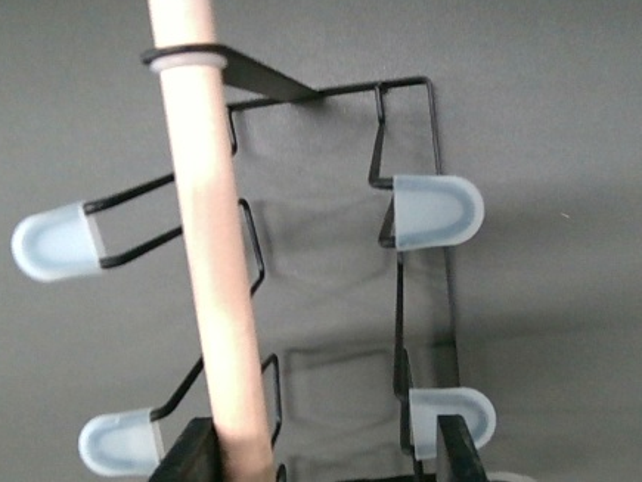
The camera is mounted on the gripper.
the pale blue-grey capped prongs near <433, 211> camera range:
6.1 inches
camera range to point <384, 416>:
12.7 inches
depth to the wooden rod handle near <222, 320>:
5.5 inches
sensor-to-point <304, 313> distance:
12.7 inches
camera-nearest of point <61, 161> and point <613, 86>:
point <613, 86>
